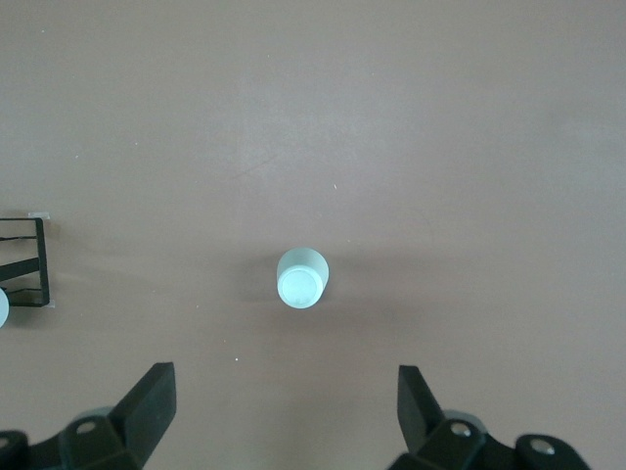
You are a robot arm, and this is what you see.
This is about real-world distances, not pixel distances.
[request] Distance from the spot at pixel 286,264 to the spot at pixel 79,20? Reply in plain English.
[reply] Somewhere around 43.8 cm.
[request] Distance from the spot at pixel 591,258 to the spot at pixel 72,293? Reply in plain English.
[reply] Somewhere around 77.1 cm.
[request] Distance from the spot at pixel 376,211 to the spot at pixel 44,287? Reply in plain English.
[reply] Somewhere around 50.3 cm.
[request] distance from camera to the spot at pixel 72,293? Reply in plain English.
[reply] 56.4 cm or so.
[request] From where this photo was taken, how far away is the spot at pixel 591,258? Reply in plain English.
[reply] About 54.9 cm from the camera.
[request] Checking: how far is the spot at pixel 79,20 from my camera right now? Reply in plain English.
[reply] Somewhere near 51.2 cm.
